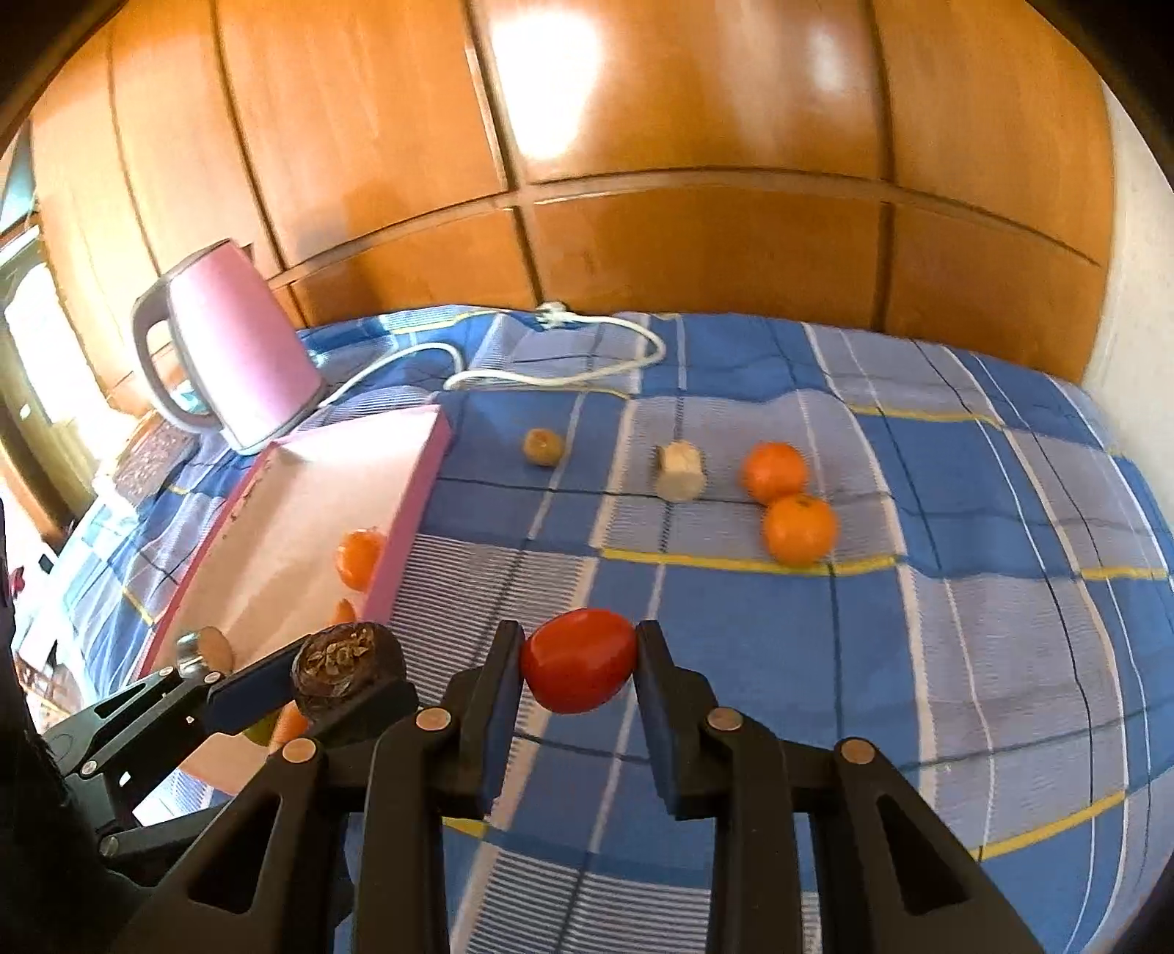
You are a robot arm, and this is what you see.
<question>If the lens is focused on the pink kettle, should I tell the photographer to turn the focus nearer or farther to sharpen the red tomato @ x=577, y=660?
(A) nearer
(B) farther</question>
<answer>(A) nearer</answer>
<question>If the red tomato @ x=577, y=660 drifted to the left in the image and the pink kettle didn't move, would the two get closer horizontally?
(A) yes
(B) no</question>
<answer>(A) yes</answer>
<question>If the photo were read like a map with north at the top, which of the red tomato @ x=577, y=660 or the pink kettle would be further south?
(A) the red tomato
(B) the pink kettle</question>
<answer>(A) the red tomato</answer>
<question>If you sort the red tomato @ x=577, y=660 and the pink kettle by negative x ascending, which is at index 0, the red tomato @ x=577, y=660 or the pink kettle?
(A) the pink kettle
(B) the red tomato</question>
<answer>(B) the red tomato</answer>
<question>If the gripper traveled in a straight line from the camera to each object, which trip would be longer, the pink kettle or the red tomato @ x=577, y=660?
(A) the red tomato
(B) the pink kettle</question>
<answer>(B) the pink kettle</answer>
